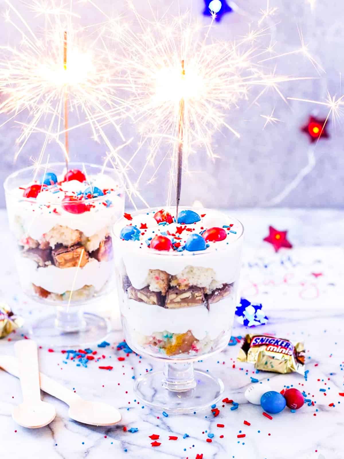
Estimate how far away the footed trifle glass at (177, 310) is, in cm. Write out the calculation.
Endpoints: (181, 207), (180, 413)
Real span ~ 12.0 cm
Span in pixels = sqrt((181 - 180)**2 + (413 - 207)**2) = 206 px
Focal length ~ 770 px
Distance from the camera = focal length * real span / span in pixels = 770 * 12.0 / 206 = 44.9 cm
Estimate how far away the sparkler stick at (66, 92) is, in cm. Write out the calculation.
Endpoints: (64, 31), (67, 168)
Real span ~ 9.7 cm
Span in pixels = sqrt((67 - 64)**2 + (168 - 31)**2) = 137 px
Distance from the camera = focal length * real span / span in pixels = 770 * 9.7 / 137 = 54.5 cm
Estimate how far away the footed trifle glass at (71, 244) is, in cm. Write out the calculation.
Endpoints: (60, 163), (83, 347)
Real span ~ 12.9 cm
Span in pixels = sqrt((83 - 60)**2 + (347 - 163)**2) = 185 px
Distance from the camera = focal length * real span / span in pixels = 770 * 12.9 / 185 = 53.7 cm
